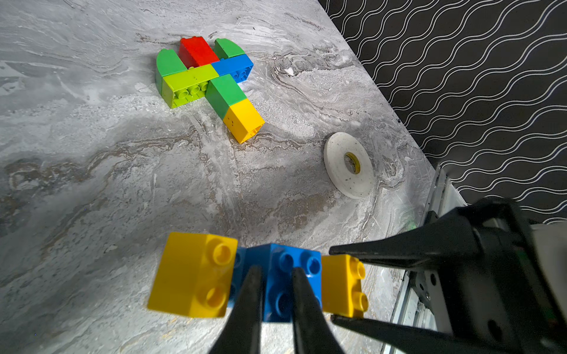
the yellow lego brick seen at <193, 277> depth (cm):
8.9
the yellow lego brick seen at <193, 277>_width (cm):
3.6
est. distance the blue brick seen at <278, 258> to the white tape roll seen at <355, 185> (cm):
28.7
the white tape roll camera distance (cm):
34.9
